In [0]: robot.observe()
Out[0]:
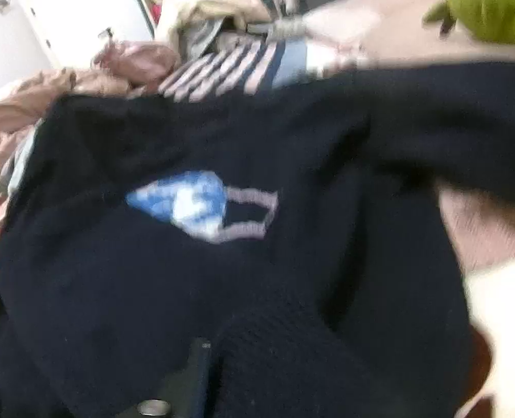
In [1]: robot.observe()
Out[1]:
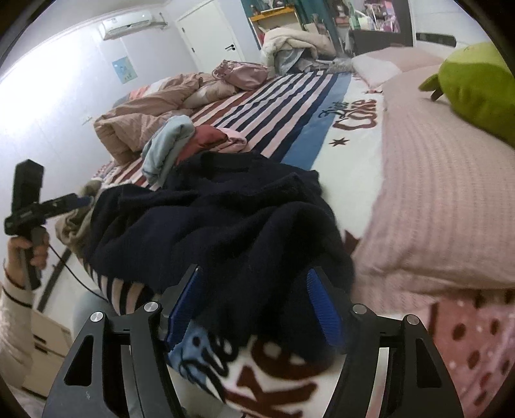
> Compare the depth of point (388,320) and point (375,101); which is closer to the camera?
point (388,320)
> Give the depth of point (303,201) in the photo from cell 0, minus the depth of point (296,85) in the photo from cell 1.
-0.547 m
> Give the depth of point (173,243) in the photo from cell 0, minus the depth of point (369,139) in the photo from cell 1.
-0.099 m
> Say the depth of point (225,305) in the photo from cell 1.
0.149 m
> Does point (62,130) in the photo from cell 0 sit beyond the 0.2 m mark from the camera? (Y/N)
Y
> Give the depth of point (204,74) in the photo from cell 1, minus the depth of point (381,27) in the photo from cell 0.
0.460 m
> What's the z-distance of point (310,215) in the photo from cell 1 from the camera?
0.161 m
